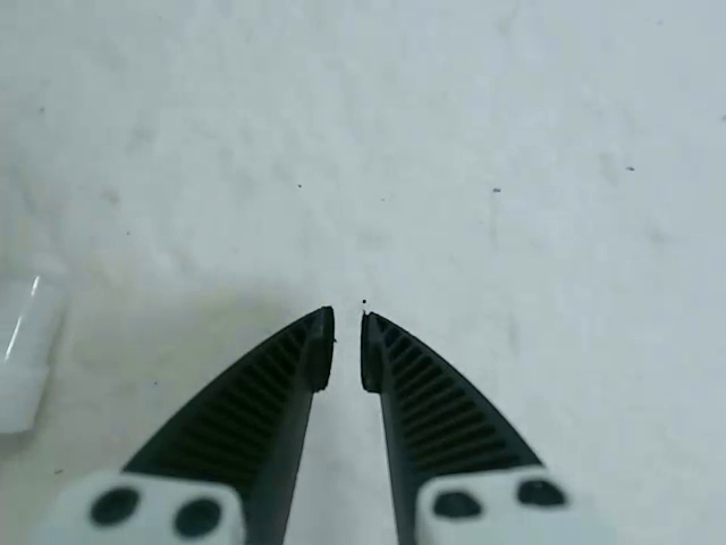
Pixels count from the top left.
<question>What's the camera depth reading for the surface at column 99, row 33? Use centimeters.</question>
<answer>About 15.4 centimetres.</answer>
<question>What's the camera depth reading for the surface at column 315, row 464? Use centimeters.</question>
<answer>About 15.1 centimetres.</answer>
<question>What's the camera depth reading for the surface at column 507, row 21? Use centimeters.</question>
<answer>About 16.4 centimetres.</answer>
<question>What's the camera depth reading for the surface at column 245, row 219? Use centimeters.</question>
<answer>About 15.4 centimetres.</answer>
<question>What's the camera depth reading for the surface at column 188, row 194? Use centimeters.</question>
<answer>About 15.4 centimetres.</answer>
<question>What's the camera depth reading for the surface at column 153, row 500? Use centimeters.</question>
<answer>About 7.3 centimetres.</answer>
